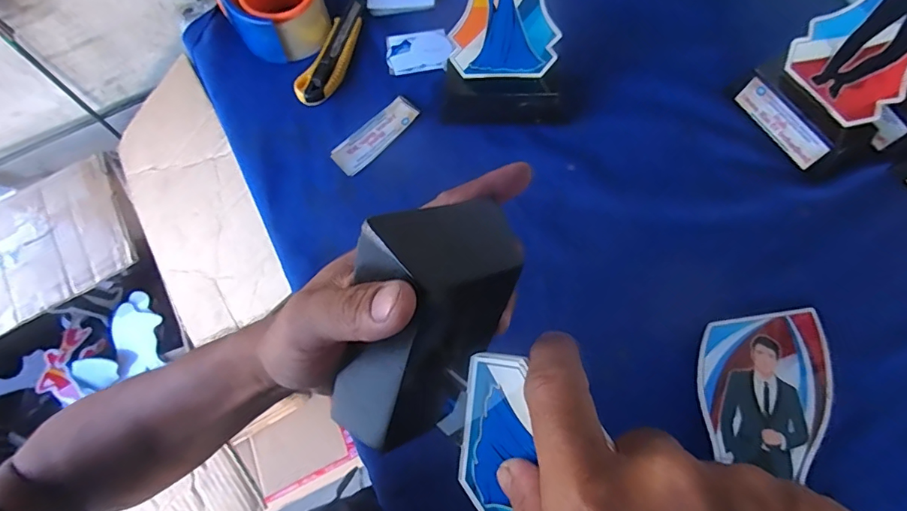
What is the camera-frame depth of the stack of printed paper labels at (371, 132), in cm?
52.0
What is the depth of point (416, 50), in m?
0.549
